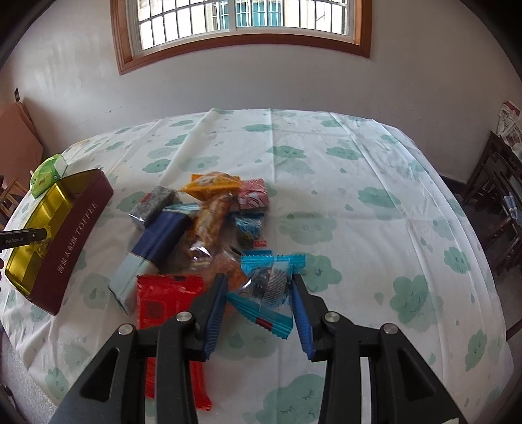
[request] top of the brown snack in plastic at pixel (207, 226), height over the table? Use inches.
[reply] 1.4 inches
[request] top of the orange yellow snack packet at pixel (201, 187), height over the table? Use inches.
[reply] 1.6 inches
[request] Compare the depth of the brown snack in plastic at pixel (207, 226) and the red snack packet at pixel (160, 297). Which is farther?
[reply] The brown snack in plastic
